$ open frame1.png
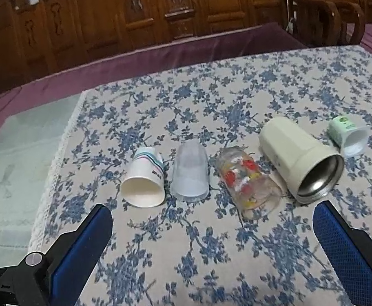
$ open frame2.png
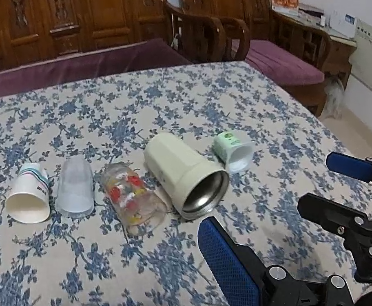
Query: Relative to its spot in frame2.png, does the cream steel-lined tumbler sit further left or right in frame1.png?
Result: right
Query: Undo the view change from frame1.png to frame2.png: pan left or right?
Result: left
